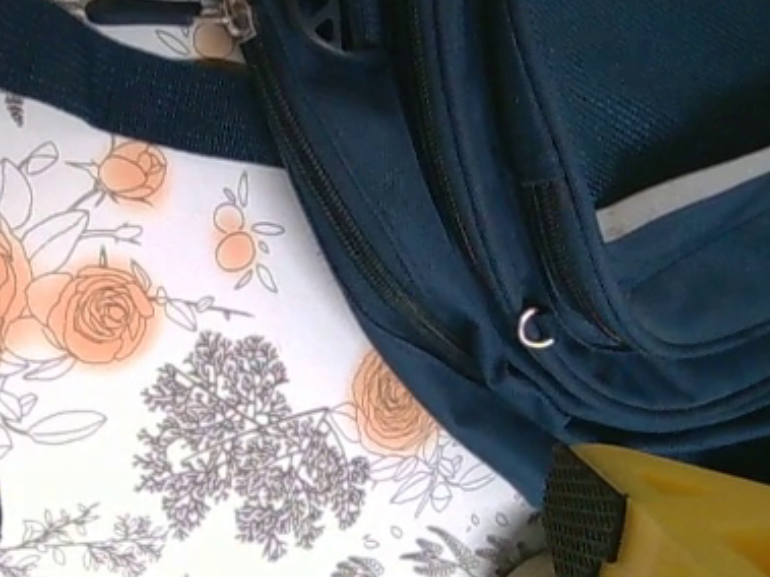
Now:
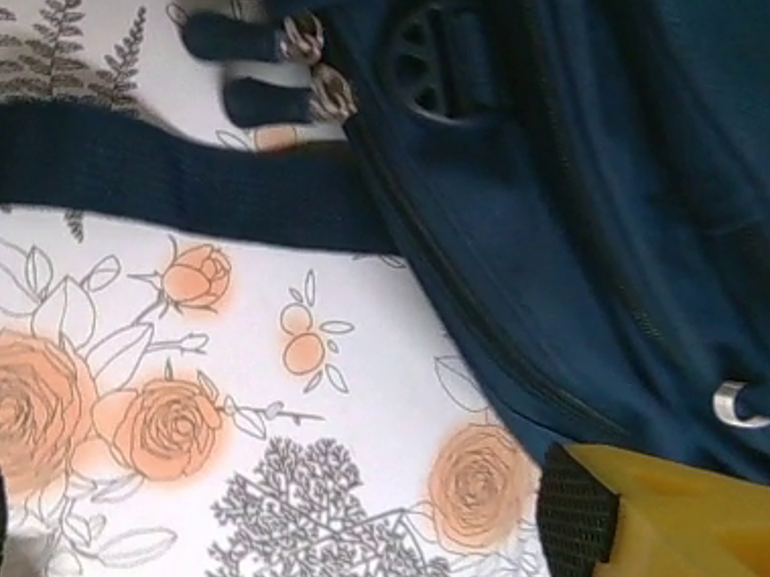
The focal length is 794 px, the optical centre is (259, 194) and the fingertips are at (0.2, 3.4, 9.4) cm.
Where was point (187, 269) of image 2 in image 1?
[124, 161]
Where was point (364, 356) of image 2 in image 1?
[294, 259]
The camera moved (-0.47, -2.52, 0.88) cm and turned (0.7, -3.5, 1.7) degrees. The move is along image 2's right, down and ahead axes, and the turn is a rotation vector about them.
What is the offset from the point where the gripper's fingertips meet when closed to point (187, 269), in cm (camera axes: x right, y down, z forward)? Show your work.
Same point in image 1: (124, 161)
Lens distortion: small
Without the rotation = (124, 161) rotated by (-0.7, 3.5, -1.7) degrees = (173, 174)
Shift in y = 174 - 269 = -95 px
Pixels from centre = 174 - 194 = -20 px
Depth = (focal length · move down - pixels from centre · move ahead) / shift = (794 · (-2.52) - (-20) · 0.88) / (-95) = (-2000.88 - (-17.6)) / (-95) = -1983.28 / (-95) = 20.9 cm
Right of the camera = (x - centre x) · depth / focal length = (187 - 259) · 20.9 / 794 = -1.9 cm
Down from the camera = (y - centre y) · depth / focal length = (269 - 194) · 20.9 / 794 = 2.0 cm
Offset = (right, down, depth) - fingertips = (-1.9, 2.0, 20.9) - (0.2, 3.4, 9.4) = (-2.1, -1.4, 11.5) cm
If I closed now, would that point be between the fingertips? no
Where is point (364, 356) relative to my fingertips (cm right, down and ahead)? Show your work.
Same point in image 1: (294, 259)
Lens distortion: small
Without the rotation = (294, 259) rotated by (-0.7, 3.5, -1.7) degrees = (345, 267)
Shift in y = 267 - 356 = -89 px
Pixels from centre = 267 - 194 = 73 px
Depth = (focal length · move down - pixels from centre · move ahead) / shift = (794 · (-2.52) - 73 · 0.88) / (-89) = (-2000.88 - 64.24) / (-89) = -2065.12 / (-89) = 23.2 cm
Right of the camera = (x - centre x) · depth / focal length = (364 - 259) · 23.2 / 794 = 3.1 cm
Down from the camera = (y - centre y) · depth / focal length = (356 - 194) · 23.2 / 794 = 4.7 cm
Offset = (right, down, depth) - fingertips = (3.1, 4.7, 23.2) - (0.2, 3.4, 9.4) = (2.9, 1.3, 13.8) cm
If I closed now, would that point be between the fingertips? no
